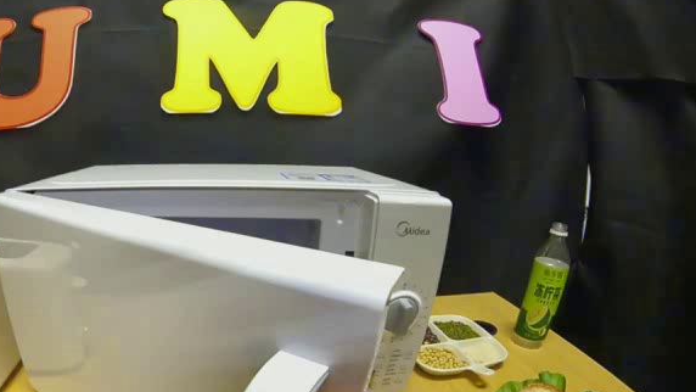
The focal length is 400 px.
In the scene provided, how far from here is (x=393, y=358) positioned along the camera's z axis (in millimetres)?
348

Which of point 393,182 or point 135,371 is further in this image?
point 393,182

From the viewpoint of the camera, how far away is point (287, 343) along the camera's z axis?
0.402 ft

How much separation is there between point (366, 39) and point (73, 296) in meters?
0.768

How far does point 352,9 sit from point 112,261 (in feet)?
2.586

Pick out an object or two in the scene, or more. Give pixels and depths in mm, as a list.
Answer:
- white microwave (291,212): 319 mm
- green bottle (544,285): 498 mm

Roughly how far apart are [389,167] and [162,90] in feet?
1.506

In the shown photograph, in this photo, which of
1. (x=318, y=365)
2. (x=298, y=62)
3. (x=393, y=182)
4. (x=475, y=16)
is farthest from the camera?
(x=475, y=16)

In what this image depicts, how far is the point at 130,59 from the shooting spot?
1.928 ft

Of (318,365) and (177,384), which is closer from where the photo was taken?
(318,365)

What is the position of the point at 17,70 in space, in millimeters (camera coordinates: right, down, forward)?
(-558, -303, 488)

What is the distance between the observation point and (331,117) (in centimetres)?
74.6

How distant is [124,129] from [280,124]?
0.283m

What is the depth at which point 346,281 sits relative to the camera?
4.68 inches

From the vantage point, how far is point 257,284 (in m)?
0.124

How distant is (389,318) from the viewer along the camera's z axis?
327 millimetres

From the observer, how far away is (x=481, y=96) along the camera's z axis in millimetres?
835

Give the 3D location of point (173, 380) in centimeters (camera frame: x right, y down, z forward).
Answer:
(-7.5, 9.5, 14.4)
